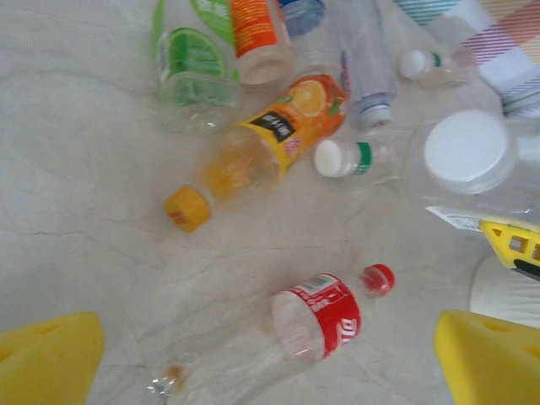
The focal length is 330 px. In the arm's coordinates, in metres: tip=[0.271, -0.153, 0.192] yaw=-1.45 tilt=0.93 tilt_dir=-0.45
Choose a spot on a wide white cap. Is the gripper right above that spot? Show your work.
Wide white cap: at (467, 152)
Where the gripper would land: (120, 312)
Gap right in the image ≈ 0.108 m
Gap up in the image ≈ 0.076 m
Image right, in the arm's axes = (cos(yaw), sin(yaw)) = (cos(-1.45), sin(-1.45)) = (0.121, -0.993)
Image up, in the arm's axes = (-sin(yaw), cos(yaw)) = (0.993, 0.121)
Move = gap right × image right + gap up × image up = 0.108 × (0.121, -0.993) + 0.076 × (0.993, 0.121) = (0.089, -0.098) m
New position = tip + move = (0.271, -0.153) + (0.089, -0.098) = (0.360, -0.251) m
Length of the move = √(0.089² + (-0.098)²) = 0.132 m
Lined up (within 0.02 m)? 0.132 ≥ 0.02, so no
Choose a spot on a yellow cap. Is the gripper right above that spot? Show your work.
Yellow cap: at (188, 209)
Where the gripper would land: (120, 312)
Gap right in the image ≈ 0.026 m
Gap up in the image ≈ 0.066 m
Image right, in the arm's axes = (cos(yaw), sin(yaw)) = (cos(-1.45), sin(-1.45)) = (0.121, -0.993)
Image up, in the arm's axes = (-sin(yaw), cos(yaw)) = (0.993, 0.121)
Move = gap right × image right + gap up × image up = 0.026 × (0.121, -0.993) + 0.066 × (0.993, 0.121) = (0.069, -0.018) m
New position = tip + move = (0.271, -0.153) + (0.069, -0.018) = (0.340, -0.171) m
Length of the move = √(0.069² + (-0.018)²) = 0.071 m
Lined up (within 0.02 m)? 0.071 ≥ 0.02, so no
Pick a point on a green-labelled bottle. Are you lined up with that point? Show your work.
Green-labelled bottle: at (190, 59)
Where the gripper would land: (120, 312)
Gap right in the image ≈ 0.015 m
Gap up in the image ≈ 0.173 m
Image right, in the arm's axes = (cos(yaw), sin(yaw)) = (cos(-1.45), sin(-1.45)) = (0.121, -0.993)
Image up, in the arm's axes = (-sin(yaw), cos(yaw)) = (0.993, 0.121)
Move = gap right × image right + gap up × image up = 0.015 × (0.121, -0.993) + 0.173 × (0.993, 0.121) = (0.174, 0.006) m
New position = tip + move = (0.271, -0.153) + (0.174, 0.006) = (0.445, -0.147) m
Length of the move = √(0.174² + 0.006²) = 0.174 m
Lined up (within 0.02 m)? 0.174 ≥ 0.02, so no
